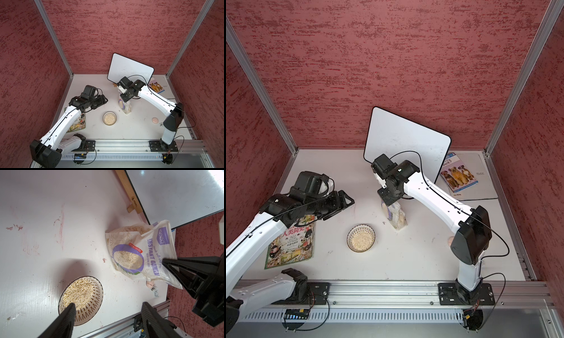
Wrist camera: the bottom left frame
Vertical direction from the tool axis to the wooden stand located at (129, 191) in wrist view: Up
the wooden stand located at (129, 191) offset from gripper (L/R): 2.7 inches right
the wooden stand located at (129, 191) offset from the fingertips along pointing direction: 11.7 inches
